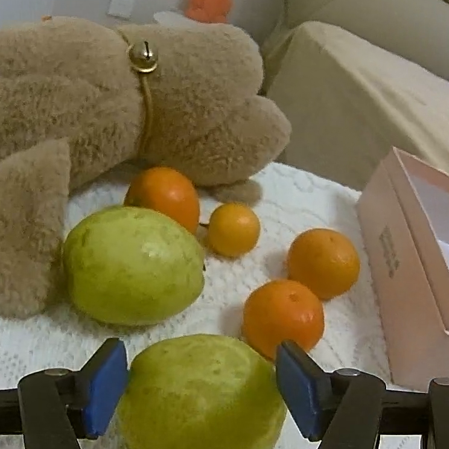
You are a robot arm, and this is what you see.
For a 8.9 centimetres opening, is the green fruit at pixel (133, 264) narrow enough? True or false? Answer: True
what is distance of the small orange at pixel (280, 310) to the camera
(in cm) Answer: 21.9 centimetres
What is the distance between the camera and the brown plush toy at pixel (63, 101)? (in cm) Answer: 21.7 centimetres
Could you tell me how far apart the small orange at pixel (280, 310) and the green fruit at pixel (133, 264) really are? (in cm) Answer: 7.8 centimetres
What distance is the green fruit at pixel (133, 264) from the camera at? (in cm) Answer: 19.1 centimetres
